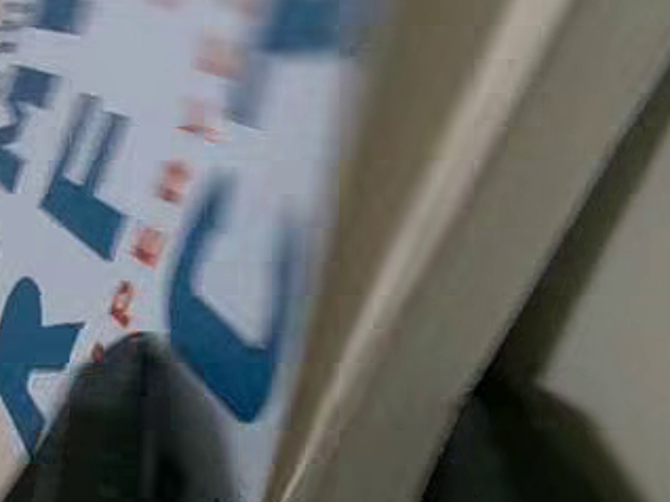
From the camera, how far is the surface at (578,450)? (Unit: inches) Digits only.
3.6
Which lies at the greater depth: the surface at (462,260) or the book at (161,157)?
book at (161,157)
how much further is the surface at (100,342) than the surface at (355,340) from the cam
(Unit: inches) Digits only.
1.7
What's the camera depth reading for the surface at (491,11)? (Unit: inches) Digits only.
3.3
camera to the surface at (618,403) distance pls
(Unit: inches) Digits only.
3.5
How far off is the surface at (336,397) from whoever took this picture? (Unit: inches) Digits only.
3.2
